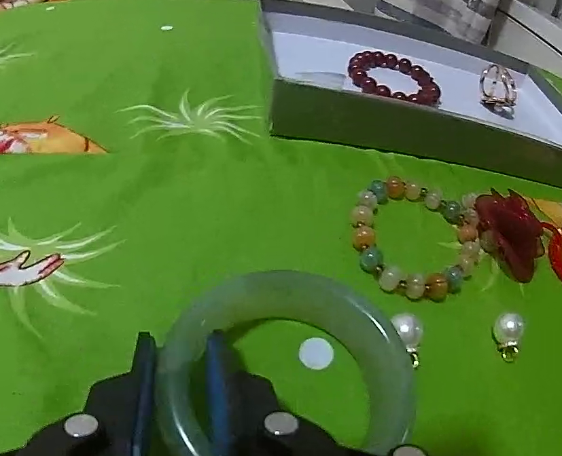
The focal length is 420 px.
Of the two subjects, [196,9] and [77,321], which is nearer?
[77,321]

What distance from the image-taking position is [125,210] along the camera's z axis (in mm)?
163

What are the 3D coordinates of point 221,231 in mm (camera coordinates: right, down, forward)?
(-24, 1, 165)

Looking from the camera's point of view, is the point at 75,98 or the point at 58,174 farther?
the point at 75,98

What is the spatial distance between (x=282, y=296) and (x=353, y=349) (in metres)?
0.031

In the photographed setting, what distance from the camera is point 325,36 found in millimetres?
338

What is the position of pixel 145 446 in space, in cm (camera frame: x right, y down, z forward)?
(-2.5, 4.3, 7.1)

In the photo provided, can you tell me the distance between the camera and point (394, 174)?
8.50 inches

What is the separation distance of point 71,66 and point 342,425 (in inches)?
10.56

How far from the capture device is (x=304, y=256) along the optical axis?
16.5 cm

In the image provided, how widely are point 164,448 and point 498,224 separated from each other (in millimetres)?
168

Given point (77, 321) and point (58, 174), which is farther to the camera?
point (58, 174)

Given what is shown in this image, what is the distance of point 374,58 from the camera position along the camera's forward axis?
0.311 m

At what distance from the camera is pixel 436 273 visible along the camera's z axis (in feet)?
0.542

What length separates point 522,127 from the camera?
304 mm

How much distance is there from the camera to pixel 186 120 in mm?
215

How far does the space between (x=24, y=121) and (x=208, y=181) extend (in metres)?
0.113
